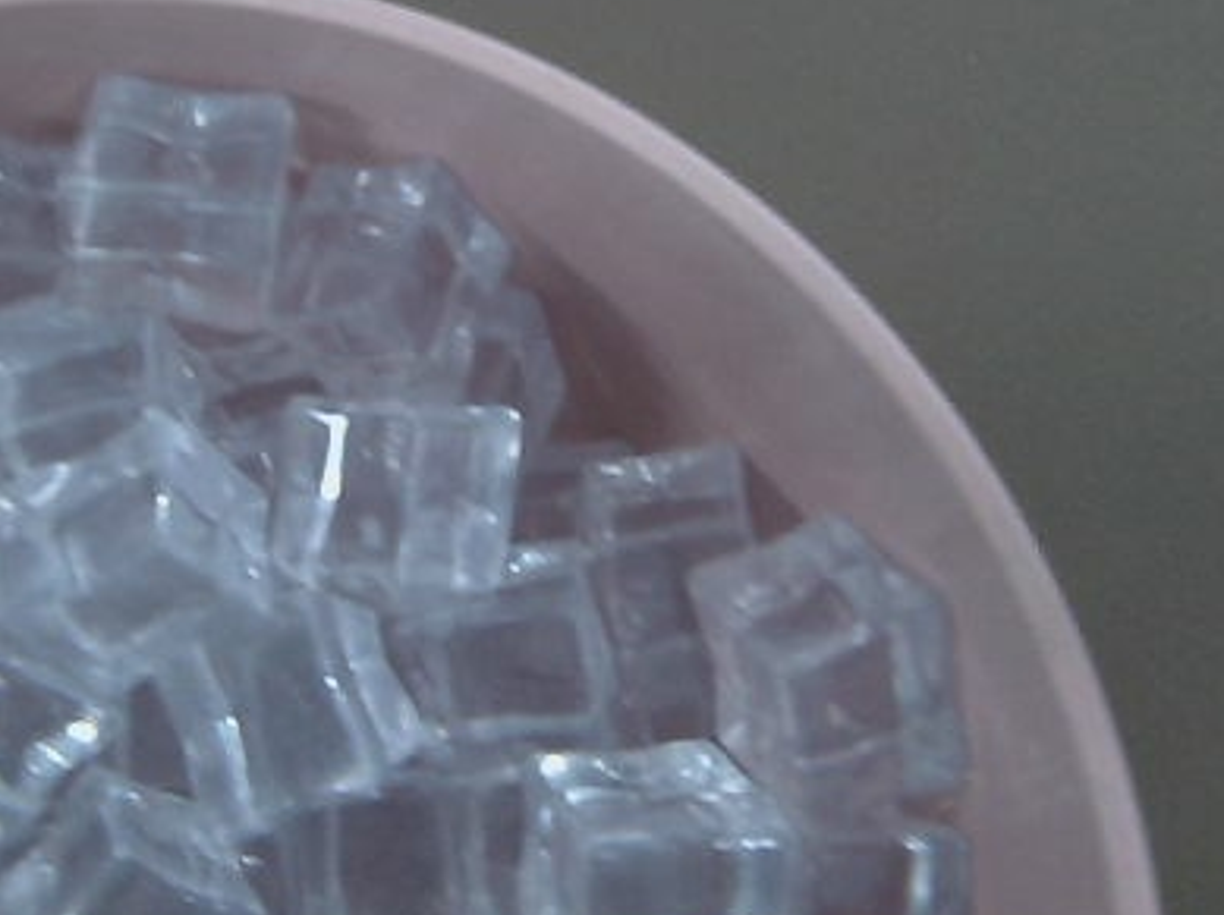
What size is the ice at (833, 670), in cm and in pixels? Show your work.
True size ≈ 3.1 cm
Edges: (804, 527), (864, 823)
Apparent size = √((864 - 804)² + (823 - 527)²) = 302 px
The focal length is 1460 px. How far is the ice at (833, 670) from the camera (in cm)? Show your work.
Depth = focal length × true size / apparent size = 1460 × 3.1 / 302 = 15.0 cm
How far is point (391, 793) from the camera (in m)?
0.160
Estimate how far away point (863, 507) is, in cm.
15.5
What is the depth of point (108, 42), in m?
0.155
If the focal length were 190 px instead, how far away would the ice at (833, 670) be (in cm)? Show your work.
Depth = focal length × true size / apparent size = 190 × 3.1 / 302 = 2.0 cm
